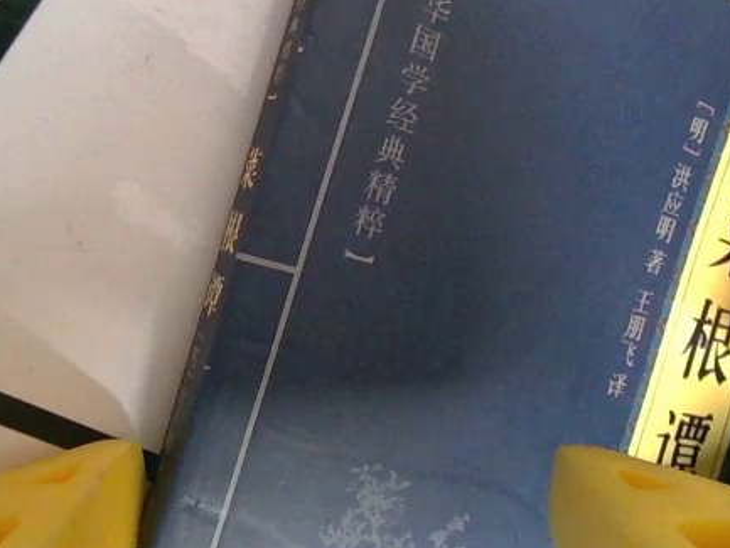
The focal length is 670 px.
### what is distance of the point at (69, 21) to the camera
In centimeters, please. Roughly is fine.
About 8 cm.

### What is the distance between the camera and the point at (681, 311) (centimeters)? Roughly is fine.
About 13 cm.

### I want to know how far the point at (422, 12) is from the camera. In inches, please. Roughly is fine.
About 4 in.

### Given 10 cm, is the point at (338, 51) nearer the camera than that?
Yep.

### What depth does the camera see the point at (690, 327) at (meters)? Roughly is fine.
About 0.13 m.

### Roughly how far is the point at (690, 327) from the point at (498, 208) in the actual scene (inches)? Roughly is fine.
About 2 in.

